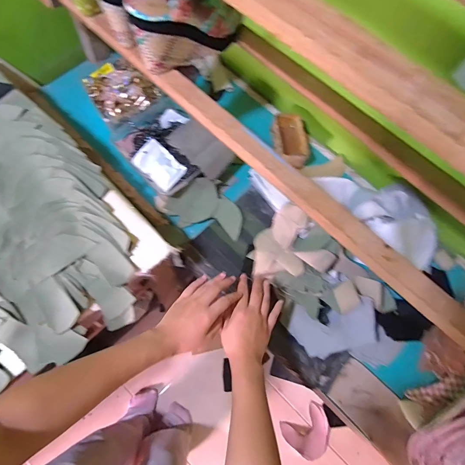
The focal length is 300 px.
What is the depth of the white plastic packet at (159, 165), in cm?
62.8
